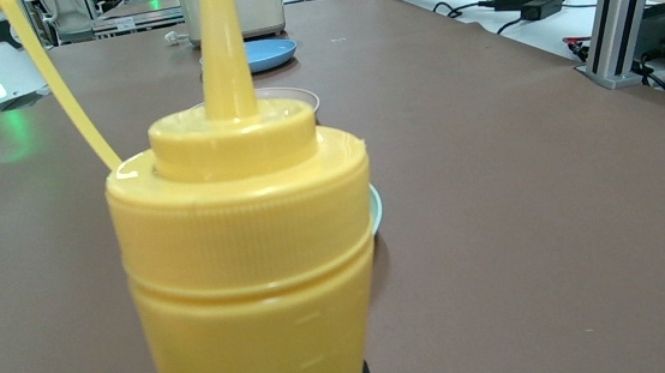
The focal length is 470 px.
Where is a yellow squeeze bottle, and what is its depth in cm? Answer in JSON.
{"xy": [241, 214], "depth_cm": 7.8}
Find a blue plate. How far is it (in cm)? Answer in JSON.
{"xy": [265, 53], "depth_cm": 93.1}
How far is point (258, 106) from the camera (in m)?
0.093
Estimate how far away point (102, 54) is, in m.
1.293
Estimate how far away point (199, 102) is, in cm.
77.2
